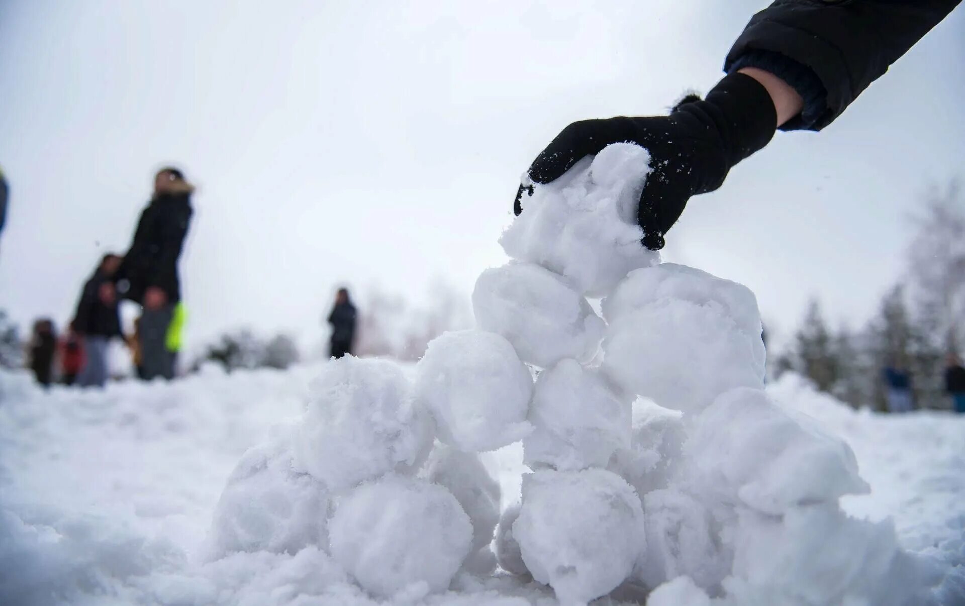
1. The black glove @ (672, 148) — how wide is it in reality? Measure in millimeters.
105
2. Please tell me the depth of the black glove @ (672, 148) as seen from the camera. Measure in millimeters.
527
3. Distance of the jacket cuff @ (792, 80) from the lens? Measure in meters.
0.586
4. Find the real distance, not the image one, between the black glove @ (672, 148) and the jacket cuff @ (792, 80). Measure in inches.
6.0
